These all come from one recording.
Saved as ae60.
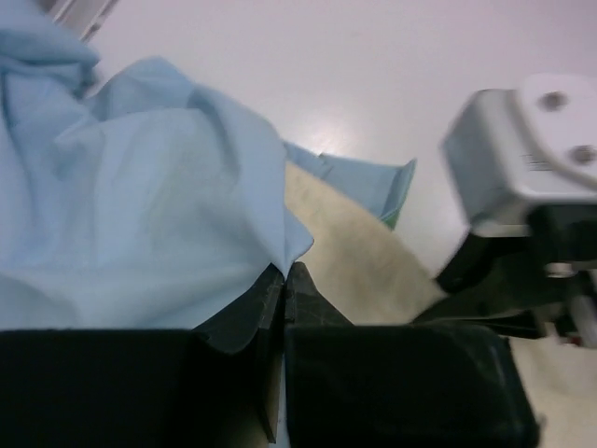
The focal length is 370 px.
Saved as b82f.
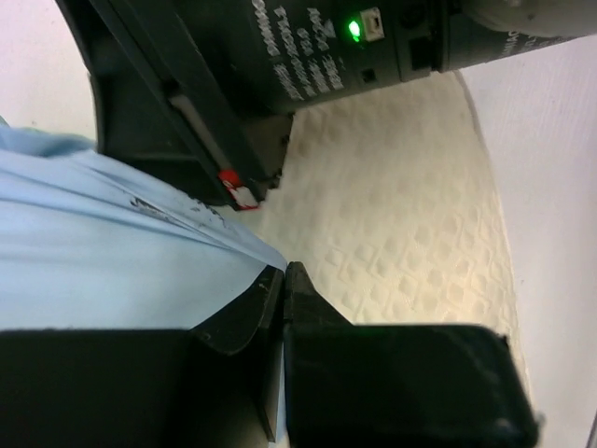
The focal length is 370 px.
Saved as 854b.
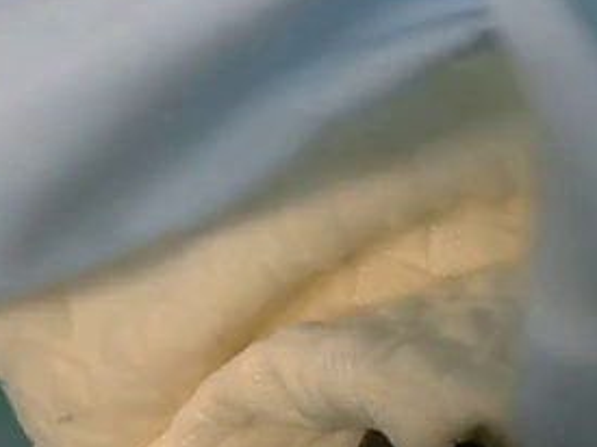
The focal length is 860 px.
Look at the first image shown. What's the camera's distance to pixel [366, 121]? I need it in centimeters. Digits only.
35.8

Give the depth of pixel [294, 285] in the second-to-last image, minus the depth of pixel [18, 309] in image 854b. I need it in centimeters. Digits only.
-5.1

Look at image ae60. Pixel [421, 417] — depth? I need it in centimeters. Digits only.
2.9

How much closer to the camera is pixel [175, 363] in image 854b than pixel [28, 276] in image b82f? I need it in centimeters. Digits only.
4.6

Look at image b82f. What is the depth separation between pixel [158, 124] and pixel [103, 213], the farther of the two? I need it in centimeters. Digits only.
5.1

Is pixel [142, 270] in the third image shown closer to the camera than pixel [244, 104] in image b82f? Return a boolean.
False

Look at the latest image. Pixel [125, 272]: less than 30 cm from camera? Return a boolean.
True

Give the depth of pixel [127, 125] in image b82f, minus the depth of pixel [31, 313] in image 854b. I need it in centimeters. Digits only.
-2.6

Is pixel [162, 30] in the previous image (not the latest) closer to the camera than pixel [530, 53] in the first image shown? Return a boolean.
True

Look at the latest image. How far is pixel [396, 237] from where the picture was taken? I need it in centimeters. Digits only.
14.4

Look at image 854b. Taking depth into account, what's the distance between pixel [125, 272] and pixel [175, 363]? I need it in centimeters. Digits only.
2.1

